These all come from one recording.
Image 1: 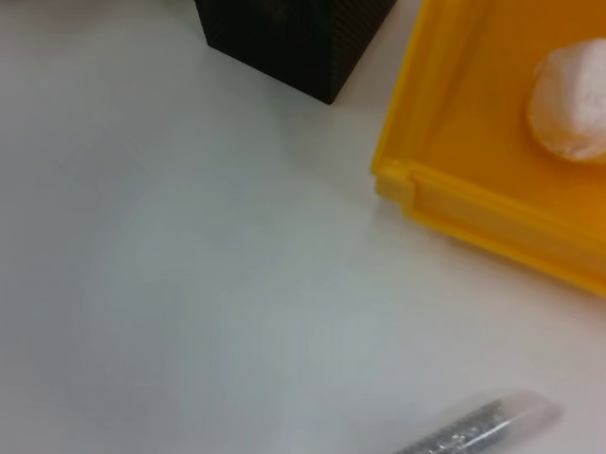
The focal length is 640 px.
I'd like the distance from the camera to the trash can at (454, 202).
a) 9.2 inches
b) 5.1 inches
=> a) 9.2 inches
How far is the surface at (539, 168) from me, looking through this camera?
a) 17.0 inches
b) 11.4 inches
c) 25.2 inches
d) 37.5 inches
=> b) 11.4 inches
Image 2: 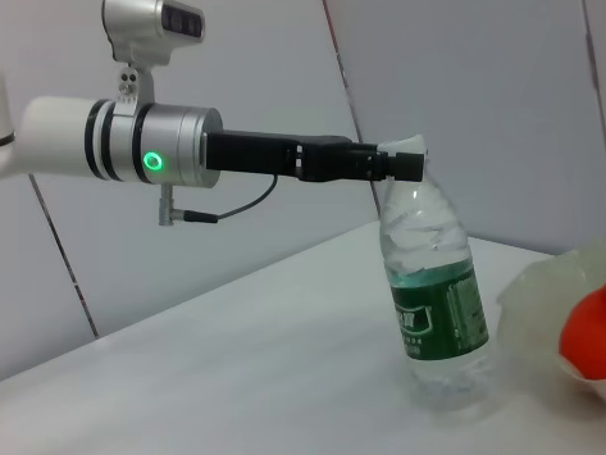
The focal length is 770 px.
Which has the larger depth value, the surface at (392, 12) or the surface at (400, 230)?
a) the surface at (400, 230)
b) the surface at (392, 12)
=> b) the surface at (392, 12)
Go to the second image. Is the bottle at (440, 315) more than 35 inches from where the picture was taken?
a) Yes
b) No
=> b) No
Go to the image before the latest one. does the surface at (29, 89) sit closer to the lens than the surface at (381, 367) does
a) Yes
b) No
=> b) No
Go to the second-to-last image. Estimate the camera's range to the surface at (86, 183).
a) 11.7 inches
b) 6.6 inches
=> a) 11.7 inches
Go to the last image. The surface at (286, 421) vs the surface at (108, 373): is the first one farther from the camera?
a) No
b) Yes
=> a) No
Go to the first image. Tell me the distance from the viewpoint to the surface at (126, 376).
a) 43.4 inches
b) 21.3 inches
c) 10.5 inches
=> c) 10.5 inches
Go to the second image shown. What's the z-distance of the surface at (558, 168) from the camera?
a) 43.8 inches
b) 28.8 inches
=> b) 28.8 inches
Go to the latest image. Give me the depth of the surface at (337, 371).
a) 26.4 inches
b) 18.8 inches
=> a) 26.4 inches
